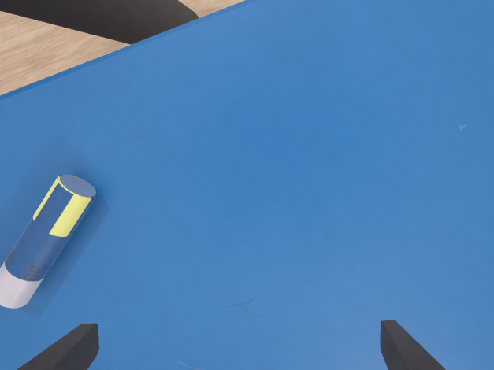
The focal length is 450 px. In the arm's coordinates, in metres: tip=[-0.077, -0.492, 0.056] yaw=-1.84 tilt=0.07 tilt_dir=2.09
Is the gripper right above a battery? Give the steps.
Battery: at (44, 238)
Going straight down, the gripper lands at: (256, 264)
Offset right in the picture ≈ -0.071 m
Offset up in the picture ≈ 0.014 m
Picture right, in the arm's axes = (cos(yaw), sin(yaw)) = (cos(-1.84), sin(-1.84)) = (-0.266, -0.964)
Picture up, in the arm's axes = (-sin(yaw), cos(yaw)) = (0.964, -0.266)
Move = offset right × picture right + offset up × picture up = -0.071 × (-0.266, -0.964) + 0.014 × (0.964, -0.266) = (0.032, 0.065) m
Target = tip + move = (-0.077, -0.492) + (0.032, 0.065) = (-0.045, -0.427) m
Distance to move = √(0.032² + 0.065²) = 0.072 m
Lined up (within 0.02 m)? 0.072 ≥ 0.02, so no
